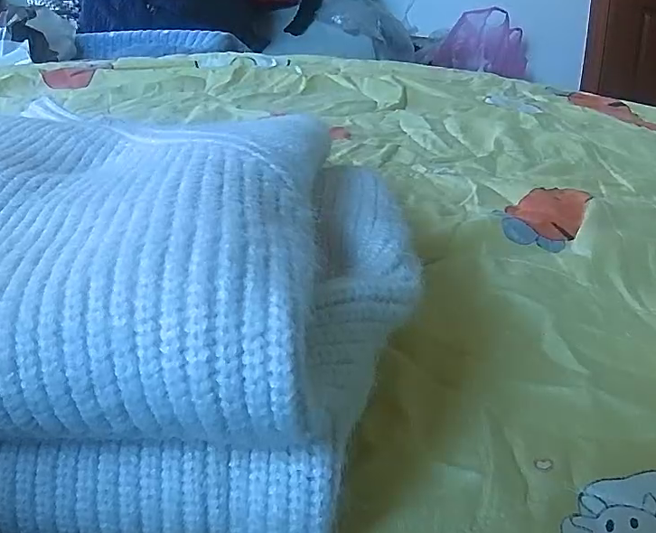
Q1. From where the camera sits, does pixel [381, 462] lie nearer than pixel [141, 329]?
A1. no

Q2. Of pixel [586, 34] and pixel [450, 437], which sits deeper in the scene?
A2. pixel [586, 34]

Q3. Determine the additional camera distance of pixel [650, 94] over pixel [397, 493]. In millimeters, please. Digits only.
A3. 2028

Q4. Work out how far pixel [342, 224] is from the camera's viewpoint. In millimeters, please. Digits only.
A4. 192

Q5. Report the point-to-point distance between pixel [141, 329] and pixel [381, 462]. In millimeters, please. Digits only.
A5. 84

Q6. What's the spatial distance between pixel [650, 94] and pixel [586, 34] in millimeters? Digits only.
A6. 305

